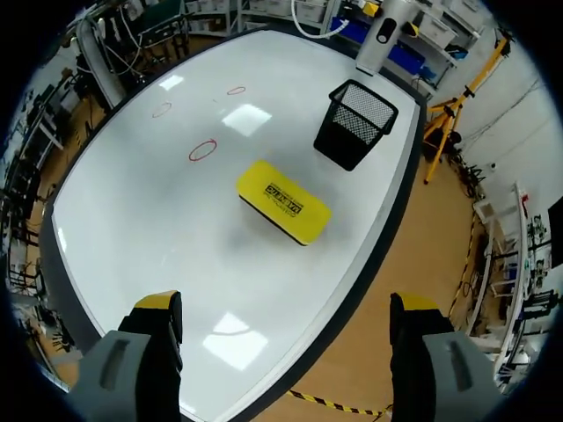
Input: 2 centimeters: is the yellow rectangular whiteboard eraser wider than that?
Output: Yes
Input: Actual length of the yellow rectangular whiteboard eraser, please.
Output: At full length, the yellow rectangular whiteboard eraser measures close to 10.9 centimeters.
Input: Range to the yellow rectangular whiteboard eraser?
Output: As far as I can tell, the yellow rectangular whiteboard eraser is 20.5 centimeters from the camera.
